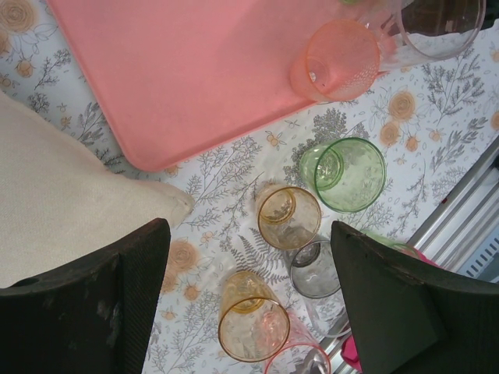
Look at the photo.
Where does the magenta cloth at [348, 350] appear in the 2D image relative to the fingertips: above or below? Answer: Below.
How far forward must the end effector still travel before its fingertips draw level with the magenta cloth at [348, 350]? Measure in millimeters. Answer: 24 mm.
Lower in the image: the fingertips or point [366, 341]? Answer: Point [366, 341].
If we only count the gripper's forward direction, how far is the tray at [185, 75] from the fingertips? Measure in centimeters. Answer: 25.9 cm.
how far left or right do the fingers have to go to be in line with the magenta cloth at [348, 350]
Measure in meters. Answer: Right by 0.149 m.
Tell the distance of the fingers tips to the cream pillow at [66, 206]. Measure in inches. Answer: 7.6 in.
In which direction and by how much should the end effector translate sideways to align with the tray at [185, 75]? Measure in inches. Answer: Left by 3.1 in.
